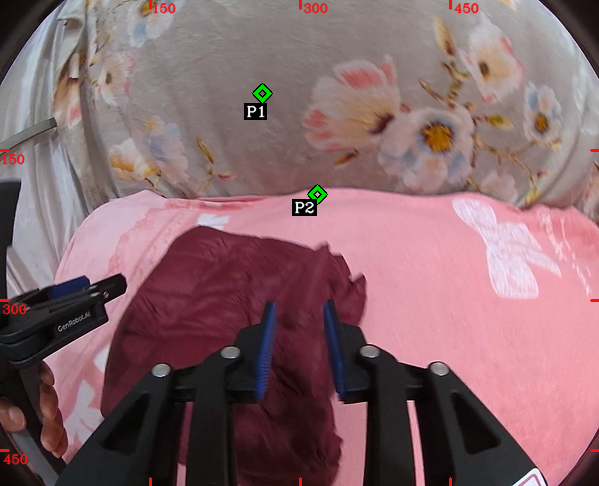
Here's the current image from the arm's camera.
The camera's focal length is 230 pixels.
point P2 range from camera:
18.5 in
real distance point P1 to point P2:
9.2 in
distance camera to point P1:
12.8 in
